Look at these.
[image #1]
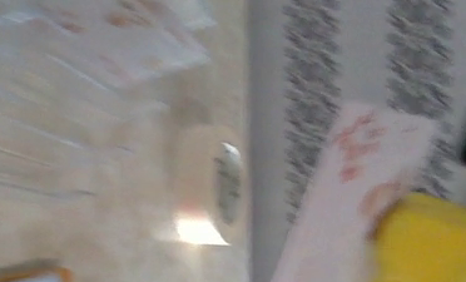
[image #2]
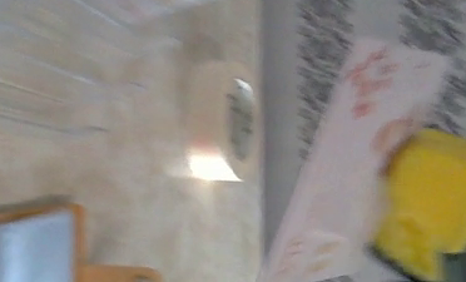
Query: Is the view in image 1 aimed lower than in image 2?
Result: no
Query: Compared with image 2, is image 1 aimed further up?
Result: yes
